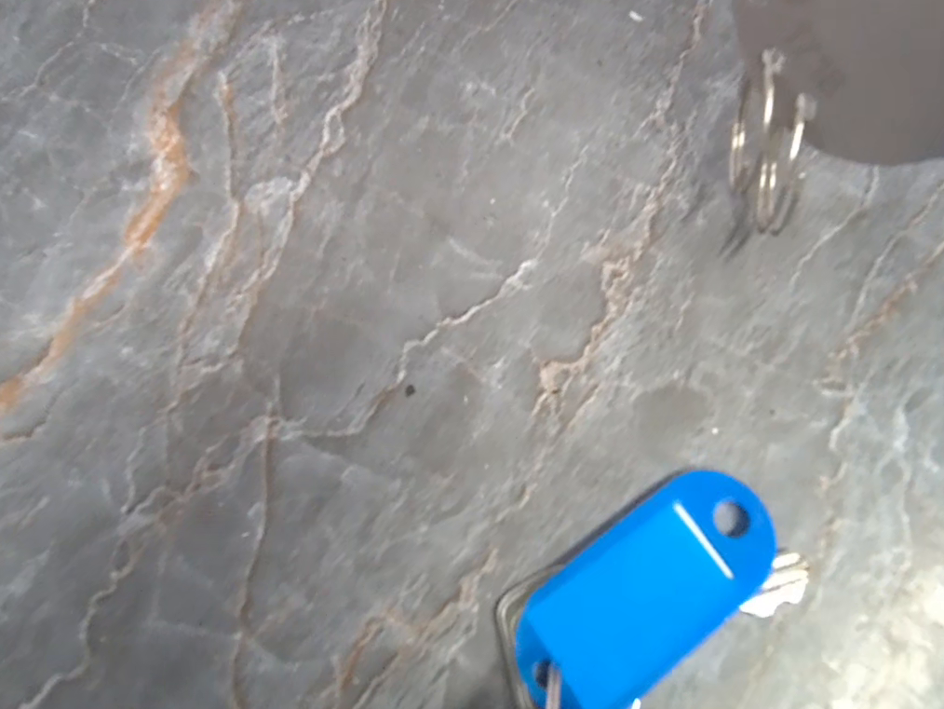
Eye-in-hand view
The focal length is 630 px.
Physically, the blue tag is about 0.049 m in length.
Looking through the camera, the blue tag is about 0.105 m away.
